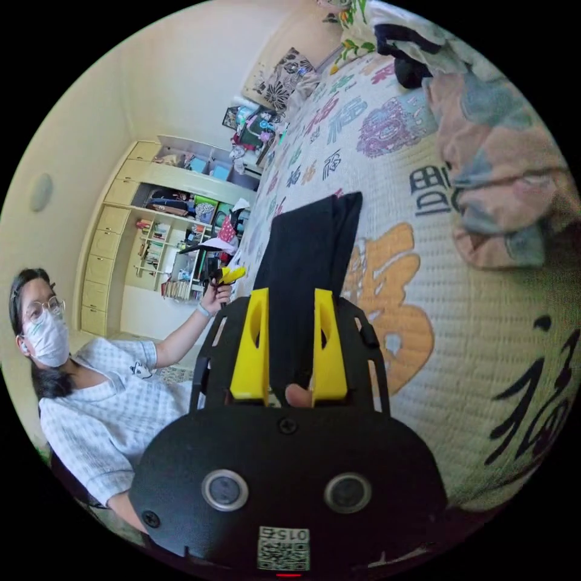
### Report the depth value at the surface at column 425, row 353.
0.10m

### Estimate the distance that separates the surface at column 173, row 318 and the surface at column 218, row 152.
2.95m

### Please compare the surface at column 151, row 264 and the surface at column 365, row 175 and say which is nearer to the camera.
the surface at column 365, row 175

